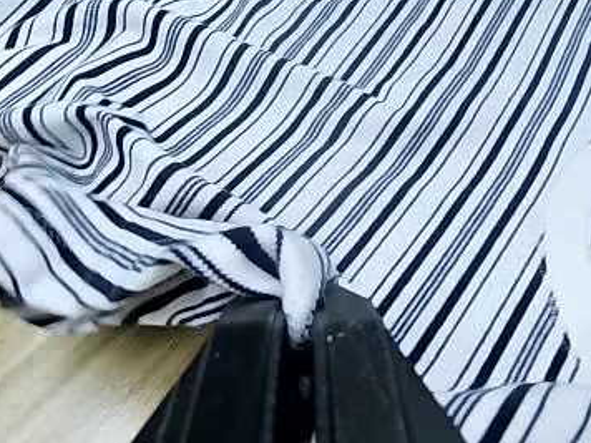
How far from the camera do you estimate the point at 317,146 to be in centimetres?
19.7

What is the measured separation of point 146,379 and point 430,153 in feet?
0.432

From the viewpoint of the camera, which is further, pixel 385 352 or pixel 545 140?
pixel 545 140

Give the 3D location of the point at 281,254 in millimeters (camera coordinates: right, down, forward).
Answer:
(-3, 6, 94)

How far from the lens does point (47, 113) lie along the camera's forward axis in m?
0.178

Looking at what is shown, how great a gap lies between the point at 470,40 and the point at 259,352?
8.44 inches

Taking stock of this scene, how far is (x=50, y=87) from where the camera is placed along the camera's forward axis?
207mm

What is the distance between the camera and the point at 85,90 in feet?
0.678

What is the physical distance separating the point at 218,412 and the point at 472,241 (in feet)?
0.444

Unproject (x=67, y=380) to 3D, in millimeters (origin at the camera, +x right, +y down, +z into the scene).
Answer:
(-66, 46, 144)

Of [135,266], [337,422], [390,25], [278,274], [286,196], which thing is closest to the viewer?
[337,422]

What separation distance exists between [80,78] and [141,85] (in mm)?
24

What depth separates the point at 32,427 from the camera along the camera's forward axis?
0.136 metres

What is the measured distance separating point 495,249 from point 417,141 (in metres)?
0.055

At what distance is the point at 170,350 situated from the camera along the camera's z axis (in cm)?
15.0

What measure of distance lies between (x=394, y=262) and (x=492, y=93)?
0.098 metres

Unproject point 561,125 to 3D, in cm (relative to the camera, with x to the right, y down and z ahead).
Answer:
(10.9, -3.9, 20.7)

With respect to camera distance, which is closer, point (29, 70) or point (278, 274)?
point (278, 274)

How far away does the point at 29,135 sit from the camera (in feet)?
0.590

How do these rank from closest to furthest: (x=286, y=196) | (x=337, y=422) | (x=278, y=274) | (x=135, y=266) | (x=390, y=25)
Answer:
(x=337, y=422), (x=278, y=274), (x=135, y=266), (x=286, y=196), (x=390, y=25)

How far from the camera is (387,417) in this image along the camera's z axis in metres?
0.058

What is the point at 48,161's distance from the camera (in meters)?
0.179

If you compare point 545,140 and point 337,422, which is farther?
point 545,140
